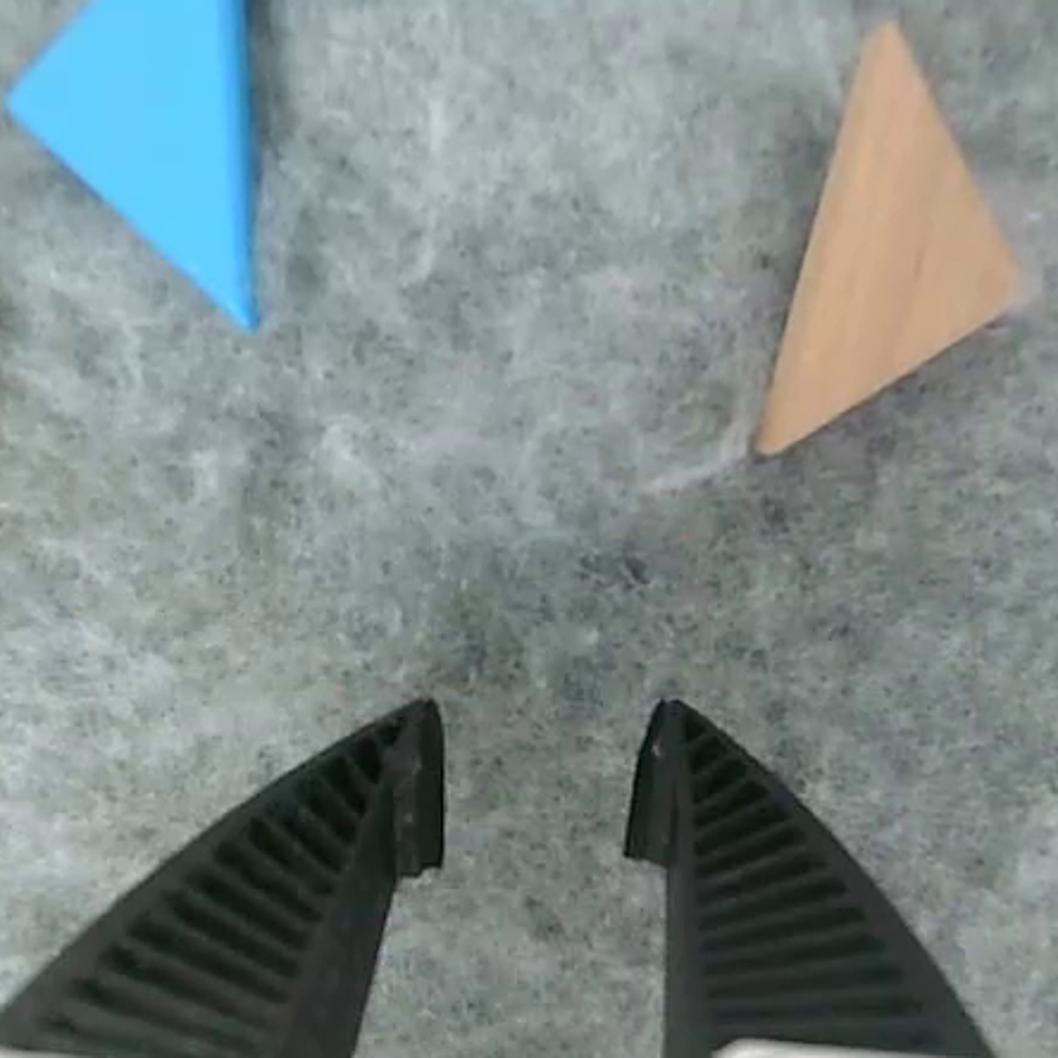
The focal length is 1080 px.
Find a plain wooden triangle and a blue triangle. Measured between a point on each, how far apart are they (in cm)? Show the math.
Plain wooden triangle: at (894, 232), depth ≈ 12.2 cm
Blue triangle: at (158, 125), depth ≈ 11.7 cm
Offset in the image plane ≈ 8.1 cm
Depth offset = 12.2 − 11.7 = 0.5 cm
Distance = √(offset in the image plane² + depth offset²) = √(8.1² + 0.5²) = 8.1 cm
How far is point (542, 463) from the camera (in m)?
0.132
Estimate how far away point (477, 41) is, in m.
0.124
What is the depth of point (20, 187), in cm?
12.3
